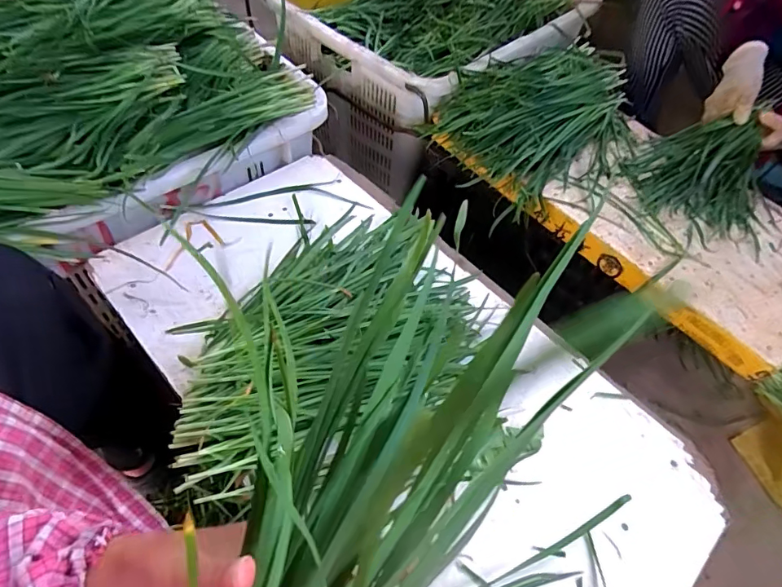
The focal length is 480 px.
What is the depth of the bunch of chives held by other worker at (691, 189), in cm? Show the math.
Opposite edges: (620, 173), (754, 173)
True size ≈ 22.4 cm
Size in pixels = 754 - 620 = 134 px
Distance = focal length · true size / size in pixels = 480 · 22.4 / 134 = 80.2 cm
